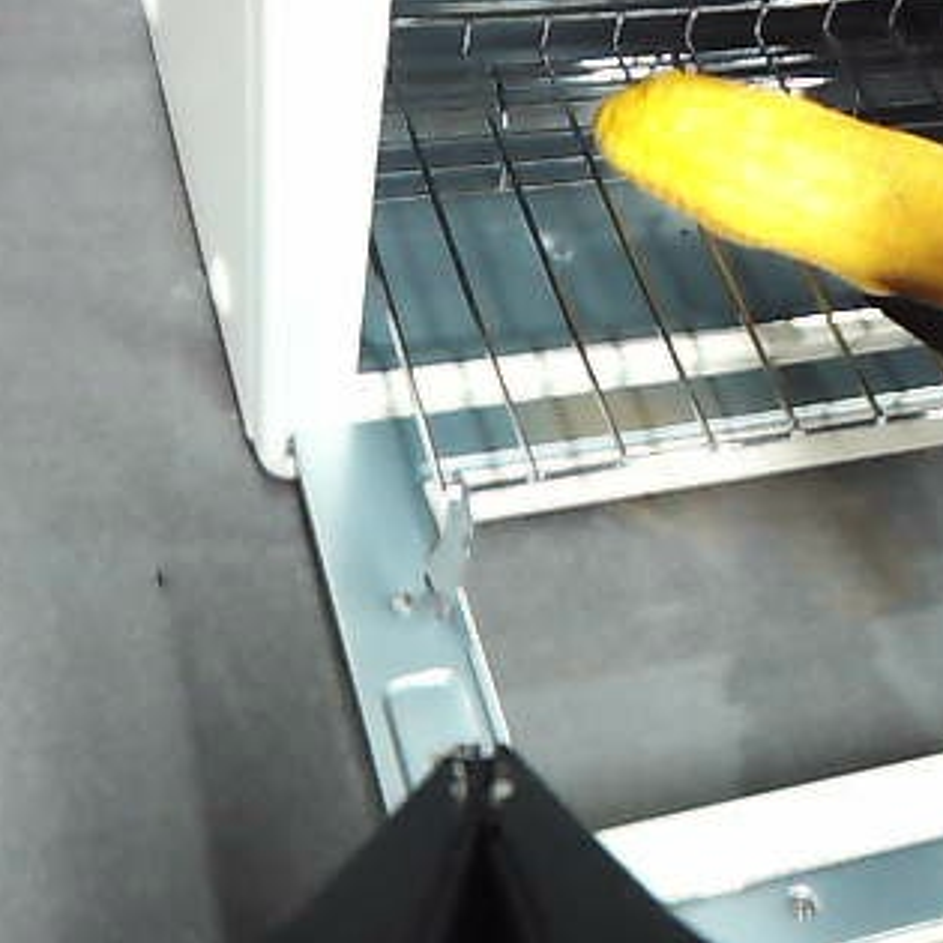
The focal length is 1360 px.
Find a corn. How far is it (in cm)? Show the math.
Position in the image: (899, 214)
Edges: (832, 270), (876, 127)
Size in pixels = sqrt((876 - 832)^2 + (270 - 127)^2) = 150 px
True size ≈ 3.2 cm
Depth = focal length * true size / size in pixels = 1360 * 3.2 / 150 = 29.0 cm
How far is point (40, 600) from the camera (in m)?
0.365
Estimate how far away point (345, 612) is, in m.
0.335
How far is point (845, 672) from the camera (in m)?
0.388
